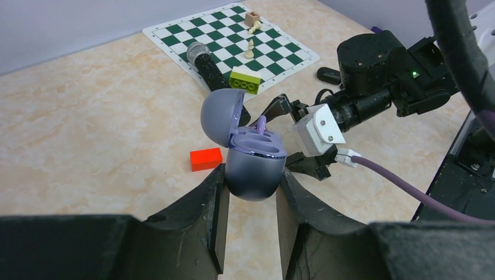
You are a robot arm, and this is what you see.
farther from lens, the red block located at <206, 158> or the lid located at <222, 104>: The red block
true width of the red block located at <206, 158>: 32 millimeters
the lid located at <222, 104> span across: 17 millimeters
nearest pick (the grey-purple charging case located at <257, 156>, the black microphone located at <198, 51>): The grey-purple charging case
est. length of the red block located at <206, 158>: 51 millimeters
